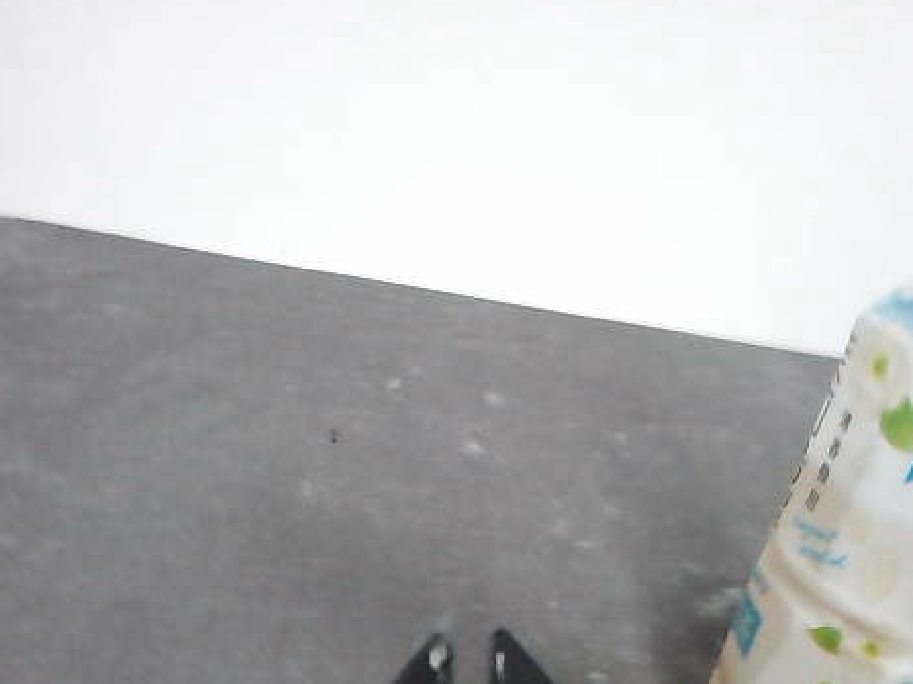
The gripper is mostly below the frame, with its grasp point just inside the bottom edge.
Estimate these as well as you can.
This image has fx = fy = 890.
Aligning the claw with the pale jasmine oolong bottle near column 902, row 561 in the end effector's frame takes 0.101 m right and 0.029 m down.
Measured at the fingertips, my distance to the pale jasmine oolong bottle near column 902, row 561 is 0.134 m.
